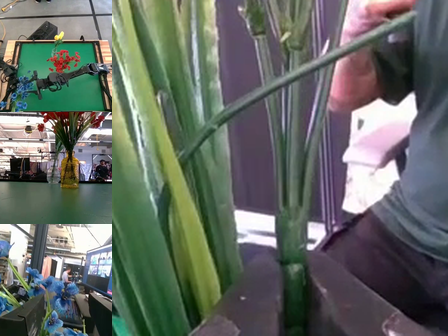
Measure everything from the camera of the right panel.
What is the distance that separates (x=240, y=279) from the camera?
0.286 ft

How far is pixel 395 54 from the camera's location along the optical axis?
739mm

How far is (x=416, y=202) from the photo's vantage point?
0.775 meters

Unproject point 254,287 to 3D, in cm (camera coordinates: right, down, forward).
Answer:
(-0.4, 2.1, 8.2)

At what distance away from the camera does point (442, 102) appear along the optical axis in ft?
2.413

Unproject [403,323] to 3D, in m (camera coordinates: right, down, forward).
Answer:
(0.018, 0.023, 0.071)

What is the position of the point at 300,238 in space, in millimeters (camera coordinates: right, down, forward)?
(4, 15, 102)

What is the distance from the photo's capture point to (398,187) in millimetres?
834

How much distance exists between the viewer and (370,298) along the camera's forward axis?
0.080 m

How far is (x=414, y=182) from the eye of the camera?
789 mm

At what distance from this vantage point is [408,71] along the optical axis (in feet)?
2.486

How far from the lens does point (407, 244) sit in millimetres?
772
